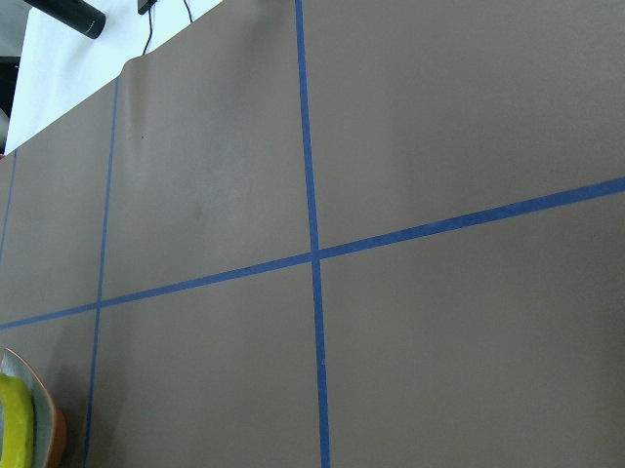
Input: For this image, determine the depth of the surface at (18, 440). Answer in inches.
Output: 23.4
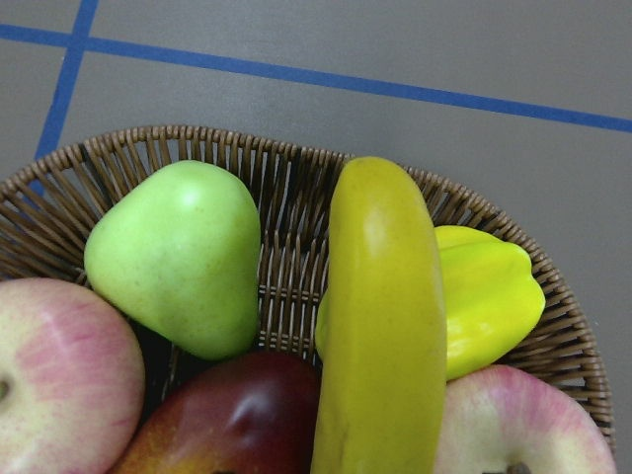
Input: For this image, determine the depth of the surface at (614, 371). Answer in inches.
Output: 10.3
